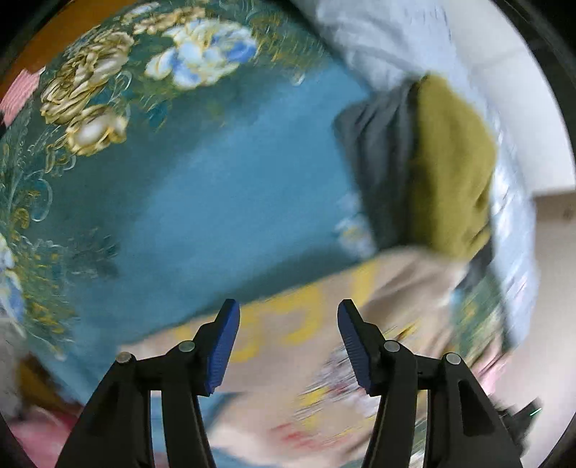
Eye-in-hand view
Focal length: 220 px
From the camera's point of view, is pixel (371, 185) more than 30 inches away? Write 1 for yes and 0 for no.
0
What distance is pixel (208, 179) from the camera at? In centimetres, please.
26 centimetres
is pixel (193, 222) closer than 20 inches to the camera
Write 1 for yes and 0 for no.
1
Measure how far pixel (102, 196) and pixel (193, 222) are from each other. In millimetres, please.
145 millimetres
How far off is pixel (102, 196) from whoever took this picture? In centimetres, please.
22 centimetres
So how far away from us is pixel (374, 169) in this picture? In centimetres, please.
29 centimetres
